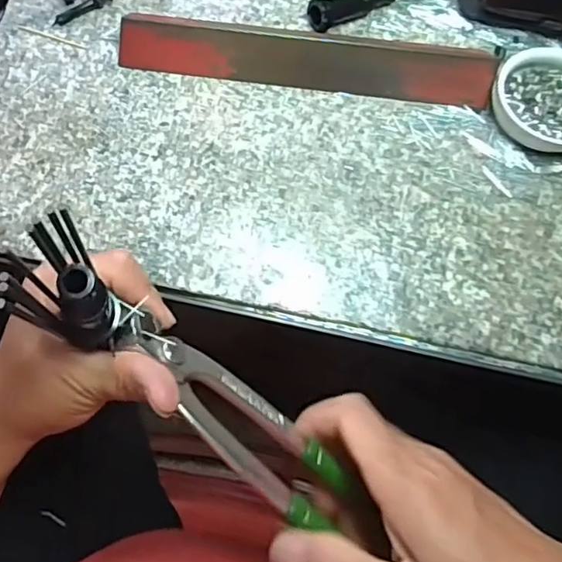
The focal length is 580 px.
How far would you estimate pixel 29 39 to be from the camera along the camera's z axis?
391mm

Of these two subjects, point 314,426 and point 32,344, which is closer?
point 32,344

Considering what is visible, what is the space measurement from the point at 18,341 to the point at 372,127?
0.275 meters

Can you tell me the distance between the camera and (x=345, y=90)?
1.367 feet

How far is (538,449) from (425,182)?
536mm

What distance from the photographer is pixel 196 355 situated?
0.923ft

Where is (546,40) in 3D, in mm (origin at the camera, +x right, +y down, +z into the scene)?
(192, -184, 452)

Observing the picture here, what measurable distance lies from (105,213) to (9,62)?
0.146 meters

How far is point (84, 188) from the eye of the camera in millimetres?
371

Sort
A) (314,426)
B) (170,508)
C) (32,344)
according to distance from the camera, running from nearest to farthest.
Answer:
(32,344) < (314,426) < (170,508)

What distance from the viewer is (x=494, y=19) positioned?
44.5cm

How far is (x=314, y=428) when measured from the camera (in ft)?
0.998

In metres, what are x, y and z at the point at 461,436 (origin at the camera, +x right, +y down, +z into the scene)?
(0.223, 0.187, 0.900)

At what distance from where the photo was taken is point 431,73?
413 mm

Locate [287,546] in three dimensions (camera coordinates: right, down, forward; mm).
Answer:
(-2, 104, 273)

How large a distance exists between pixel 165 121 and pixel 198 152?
0.112 feet

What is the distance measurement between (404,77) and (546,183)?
4.49 inches

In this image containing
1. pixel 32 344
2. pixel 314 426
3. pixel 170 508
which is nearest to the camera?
pixel 32 344

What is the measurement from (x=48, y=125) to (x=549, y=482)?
2.391 feet

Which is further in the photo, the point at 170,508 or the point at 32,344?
the point at 170,508

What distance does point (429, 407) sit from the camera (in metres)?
0.922

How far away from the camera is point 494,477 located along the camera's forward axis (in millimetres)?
878
